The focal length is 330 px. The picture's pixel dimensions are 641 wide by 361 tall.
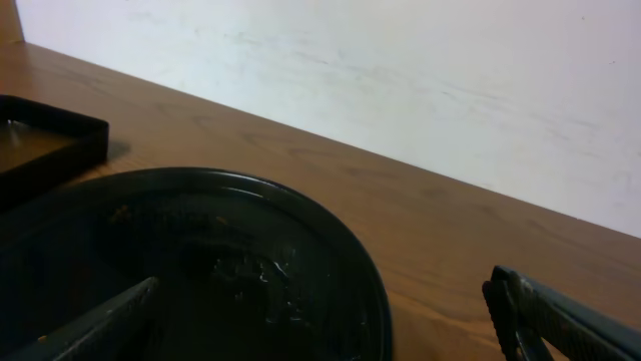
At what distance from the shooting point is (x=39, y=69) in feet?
2.210

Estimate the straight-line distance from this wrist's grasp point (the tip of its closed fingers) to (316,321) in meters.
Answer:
0.205

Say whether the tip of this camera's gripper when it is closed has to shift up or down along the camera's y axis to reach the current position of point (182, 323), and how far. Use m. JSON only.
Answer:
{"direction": "down", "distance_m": 0.080}

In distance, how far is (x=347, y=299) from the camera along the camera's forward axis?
304mm

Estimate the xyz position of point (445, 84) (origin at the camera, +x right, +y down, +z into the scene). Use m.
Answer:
(0.212, -0.157, 0.538)

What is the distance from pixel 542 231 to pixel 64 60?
1.028m

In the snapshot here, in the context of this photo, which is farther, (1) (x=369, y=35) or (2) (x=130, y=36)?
(2) (x=130, y=36)

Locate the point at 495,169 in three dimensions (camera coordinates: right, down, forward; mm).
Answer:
(314, -16, 572)

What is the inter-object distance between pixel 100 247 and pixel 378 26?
49.3cm

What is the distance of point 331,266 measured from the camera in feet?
1.106

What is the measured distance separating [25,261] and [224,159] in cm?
26.4

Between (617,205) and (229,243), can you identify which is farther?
(617,205)

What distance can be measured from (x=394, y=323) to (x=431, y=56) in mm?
419

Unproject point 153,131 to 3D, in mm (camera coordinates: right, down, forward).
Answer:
(-268, -77, 528)

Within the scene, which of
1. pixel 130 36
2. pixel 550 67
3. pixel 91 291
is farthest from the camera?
pixel 130 36

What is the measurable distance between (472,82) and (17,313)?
1.996 feet

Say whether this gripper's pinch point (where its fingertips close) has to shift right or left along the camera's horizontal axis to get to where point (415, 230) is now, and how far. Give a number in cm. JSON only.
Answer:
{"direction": "right", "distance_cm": 13.0}

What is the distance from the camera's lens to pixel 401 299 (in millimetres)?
324

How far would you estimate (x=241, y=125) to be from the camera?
24.15 inches

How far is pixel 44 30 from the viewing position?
764mm

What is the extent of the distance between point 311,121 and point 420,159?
219 mm

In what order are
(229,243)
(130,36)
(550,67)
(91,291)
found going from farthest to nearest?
(130,36)
(550,67)
(229,243)
(91,291)

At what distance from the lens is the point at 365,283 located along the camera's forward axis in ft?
1.038

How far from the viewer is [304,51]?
58.6cm

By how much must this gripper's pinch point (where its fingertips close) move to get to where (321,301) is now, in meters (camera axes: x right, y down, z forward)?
(0.003, 0.077, 0.203)

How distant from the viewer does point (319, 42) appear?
571mm
